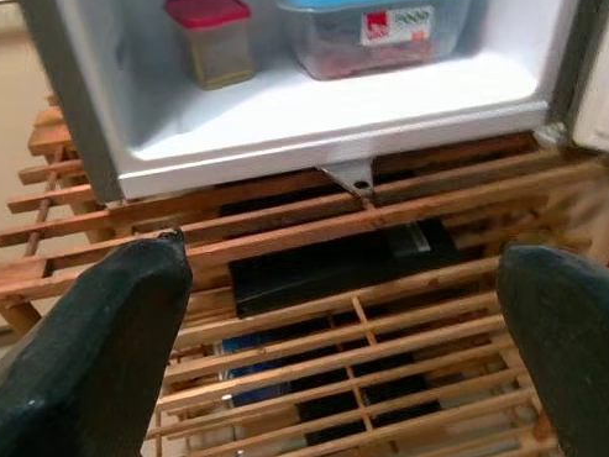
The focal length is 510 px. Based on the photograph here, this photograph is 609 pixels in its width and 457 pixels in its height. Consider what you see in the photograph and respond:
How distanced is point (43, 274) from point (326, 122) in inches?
9.85

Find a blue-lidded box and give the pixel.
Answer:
[382,12]

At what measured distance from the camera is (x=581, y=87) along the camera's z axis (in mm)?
388

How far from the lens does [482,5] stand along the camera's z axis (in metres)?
0.466

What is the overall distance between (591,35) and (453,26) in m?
0.135

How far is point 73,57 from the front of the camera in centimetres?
33.0

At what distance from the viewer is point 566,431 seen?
0.083 m

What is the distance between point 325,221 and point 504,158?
0.179 meters

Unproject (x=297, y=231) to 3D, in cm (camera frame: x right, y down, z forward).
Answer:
(-0.6, 0.2, 39.6)

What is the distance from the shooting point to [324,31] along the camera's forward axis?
43.7 centimetres

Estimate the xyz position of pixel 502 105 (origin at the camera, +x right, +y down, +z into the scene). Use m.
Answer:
(0.170, -0.106, 0.429)

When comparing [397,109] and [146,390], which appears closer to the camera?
[146,390]

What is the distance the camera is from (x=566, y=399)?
3.22 inches

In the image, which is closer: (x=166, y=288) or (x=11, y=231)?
(x=166, y=288)

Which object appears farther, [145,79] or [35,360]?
[145,79]

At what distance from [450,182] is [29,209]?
0.369m

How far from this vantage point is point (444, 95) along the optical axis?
17.22 inches

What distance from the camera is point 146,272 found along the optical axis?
0.078 m
